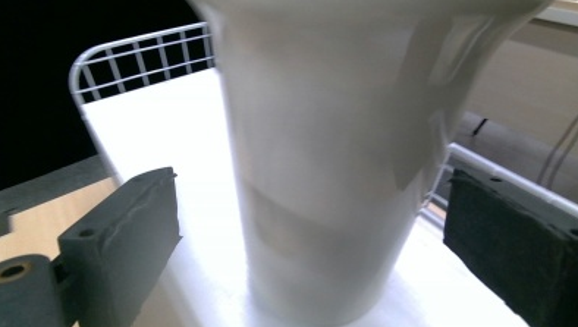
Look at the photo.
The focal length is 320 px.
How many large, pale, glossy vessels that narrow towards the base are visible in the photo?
Only one
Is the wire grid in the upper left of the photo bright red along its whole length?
No, the wire grid is a pale whitish or silvery colour rather than red.
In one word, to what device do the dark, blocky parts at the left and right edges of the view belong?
Gripper
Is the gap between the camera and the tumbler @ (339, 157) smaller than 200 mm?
Yes.
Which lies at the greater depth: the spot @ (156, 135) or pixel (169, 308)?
Pixel (169, 308).
